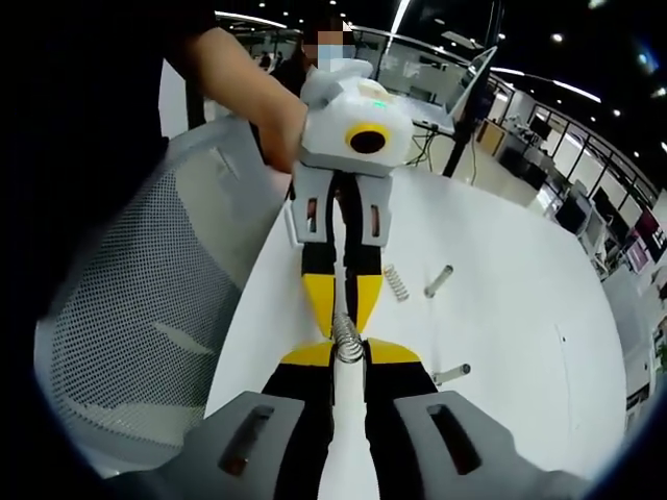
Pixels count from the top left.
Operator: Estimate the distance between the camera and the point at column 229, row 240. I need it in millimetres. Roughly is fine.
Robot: 254
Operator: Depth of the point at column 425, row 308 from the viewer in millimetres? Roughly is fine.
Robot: 268
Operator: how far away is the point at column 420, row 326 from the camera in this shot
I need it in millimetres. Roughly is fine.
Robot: 250
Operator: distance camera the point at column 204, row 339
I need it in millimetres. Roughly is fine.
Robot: 198
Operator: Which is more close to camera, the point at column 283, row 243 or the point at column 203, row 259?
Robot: point at column 203, row 259
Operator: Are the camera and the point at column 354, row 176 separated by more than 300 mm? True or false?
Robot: false
